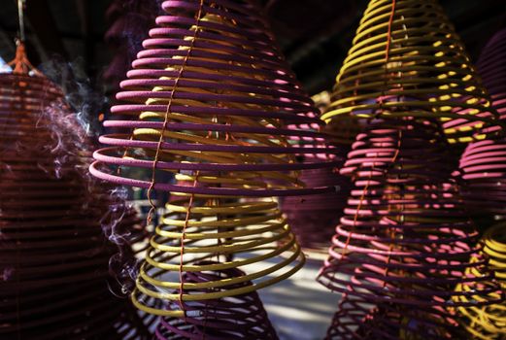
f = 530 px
How far is the spiral incense coil at pixel column 221, row 243 from me, looking through this camera?
A: 101.7 cm
B: 50.3 cm
C: 24.8 cm
A
